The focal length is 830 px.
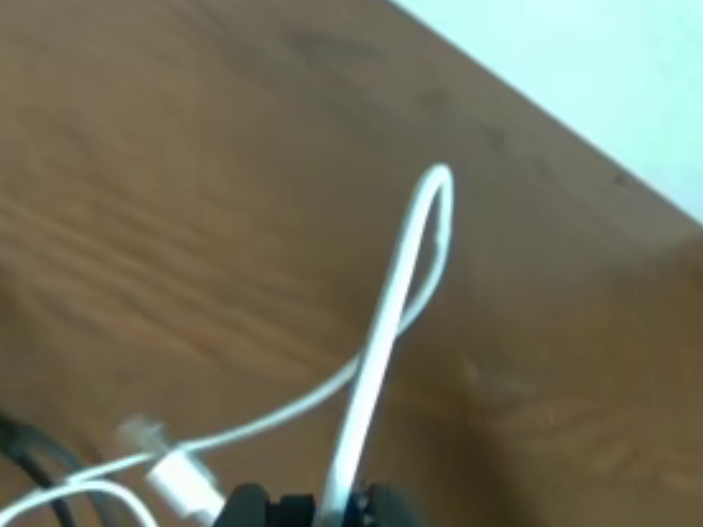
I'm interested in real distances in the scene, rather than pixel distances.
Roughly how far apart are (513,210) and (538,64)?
15.0 centimetres

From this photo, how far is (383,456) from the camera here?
19.05 inches

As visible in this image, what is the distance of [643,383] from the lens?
2.522 ft

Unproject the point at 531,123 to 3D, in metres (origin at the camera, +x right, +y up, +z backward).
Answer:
(0.168, 0.133, -0.786)

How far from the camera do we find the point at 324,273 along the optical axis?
0.499 m

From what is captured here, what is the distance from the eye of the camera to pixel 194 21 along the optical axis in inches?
19.21

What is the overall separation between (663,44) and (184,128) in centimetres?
48.5

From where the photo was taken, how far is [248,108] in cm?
49.7

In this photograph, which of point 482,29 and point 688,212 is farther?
point 688,212

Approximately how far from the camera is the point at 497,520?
54.2cm

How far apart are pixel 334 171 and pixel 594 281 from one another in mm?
333

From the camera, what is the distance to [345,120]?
1.862 ft

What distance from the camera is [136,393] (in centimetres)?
37.5

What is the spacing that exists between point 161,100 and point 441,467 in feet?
0.908

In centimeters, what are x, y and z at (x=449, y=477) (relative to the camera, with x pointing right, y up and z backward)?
(6.0, -13.2, -52.0)

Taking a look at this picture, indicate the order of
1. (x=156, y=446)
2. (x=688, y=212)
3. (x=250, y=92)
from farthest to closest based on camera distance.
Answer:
(x=688, y=212)
(x=250, y=92)
(x=156, y=446)

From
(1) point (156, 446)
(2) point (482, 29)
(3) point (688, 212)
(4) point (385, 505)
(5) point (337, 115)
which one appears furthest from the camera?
(3) point (688, 212)

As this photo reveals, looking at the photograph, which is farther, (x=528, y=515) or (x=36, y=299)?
(x=528, y=515)

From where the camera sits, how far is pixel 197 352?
1.341ft

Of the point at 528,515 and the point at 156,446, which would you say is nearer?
the point at 156,446

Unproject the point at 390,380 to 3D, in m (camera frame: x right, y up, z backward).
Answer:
(0.023, -0.071, -0.509)

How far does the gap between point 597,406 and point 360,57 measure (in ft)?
1.117

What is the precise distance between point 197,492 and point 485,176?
0.395 m
